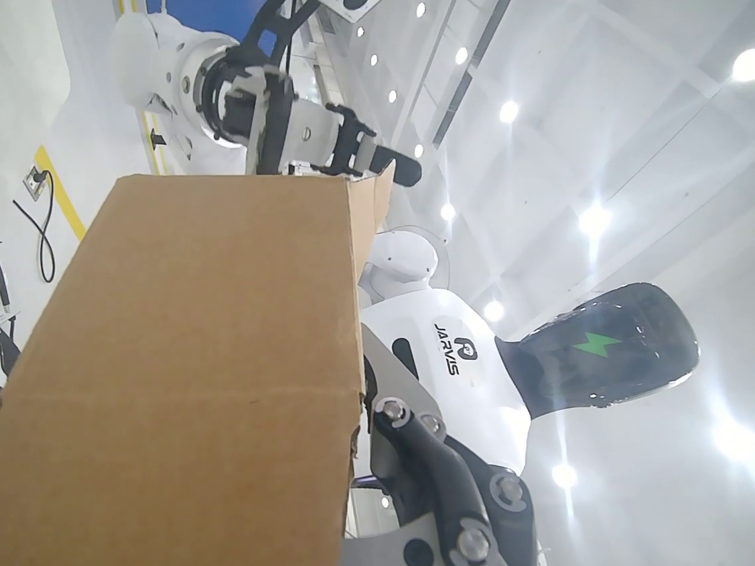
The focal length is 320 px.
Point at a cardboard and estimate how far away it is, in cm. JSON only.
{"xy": [163, 459], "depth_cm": 5.4}
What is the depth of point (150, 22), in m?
0.230
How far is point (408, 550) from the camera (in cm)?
6.0
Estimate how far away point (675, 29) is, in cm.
257.5
